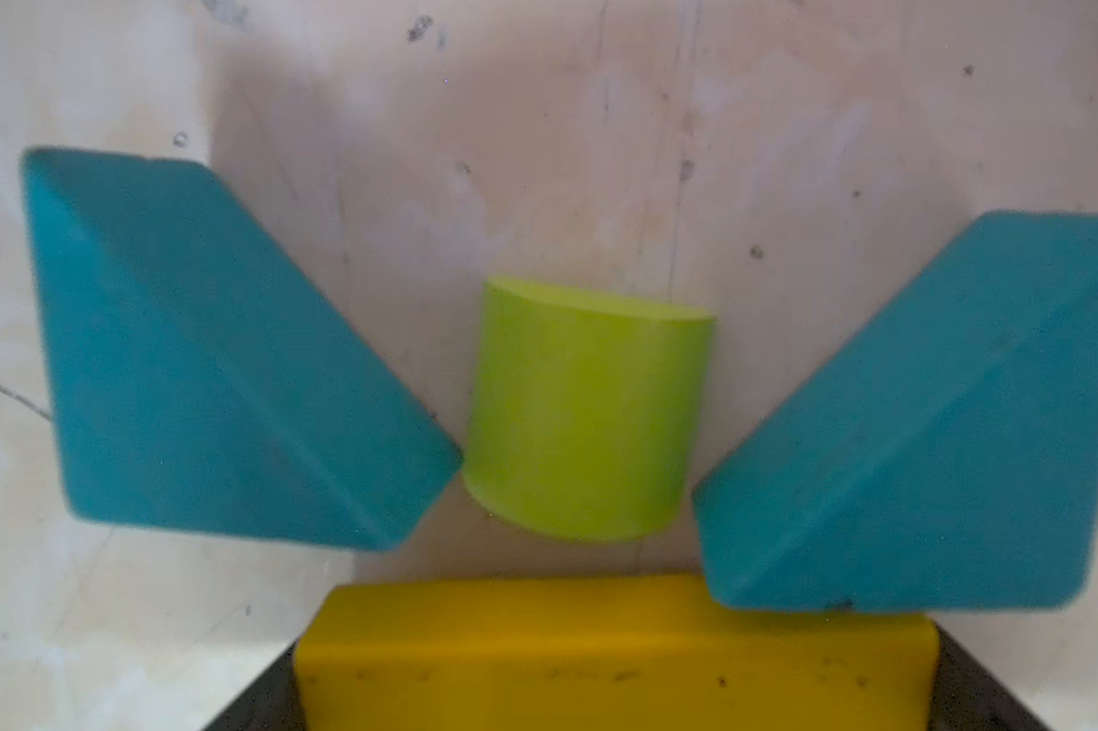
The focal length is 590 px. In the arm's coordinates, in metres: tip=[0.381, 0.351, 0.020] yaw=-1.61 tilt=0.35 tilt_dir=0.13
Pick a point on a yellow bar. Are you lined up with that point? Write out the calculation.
Yellow bar: at (617, 727)
Where the gripper would land: (601, 672)
Gap right in the image: about 0.003 m
Gap up in the image: about 0.001 m
Image right, in the arm's axes = (cos(yaw), sin(yaw)) = (cos(-1.61), sin(-1.61)) = (-0.039, -0.999)
Image up, in the arm's axes = (-sin(yaw), cos(yaw)) = (0.999, -0.039)
Move = gap right * image right + gap up * image up = 0.003 * (-0.039, -0.999) + 0.001 * (0.999, -0.039) = (0.001, -0.003) m
Goal = tip + move = (0.381, 0.351) + (0.001, -0.003) = (0.382, 0.348) m
Length of the move = sqrt(0.001^2 + (-0.003)^2) = 0.003 m
Lined up (within 0.02 m)? 0.003 < 0.02, so yes
